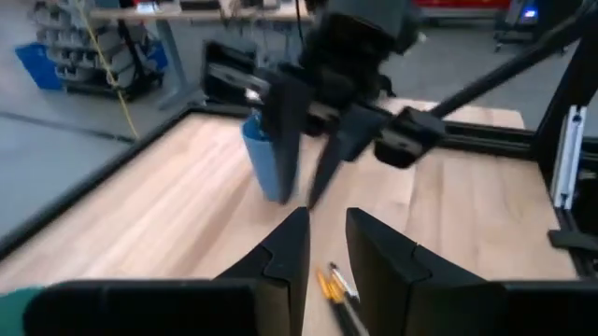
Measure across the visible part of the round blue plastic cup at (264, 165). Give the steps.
Physical size ≈ 13.5 cm
Edges: (249, 117), (276, 200)
Size in pixels = √((276 − 249)² + (200 − 117)²) = 87 px
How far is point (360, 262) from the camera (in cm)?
8.7
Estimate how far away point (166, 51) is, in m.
2.652
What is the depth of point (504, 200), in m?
0.453
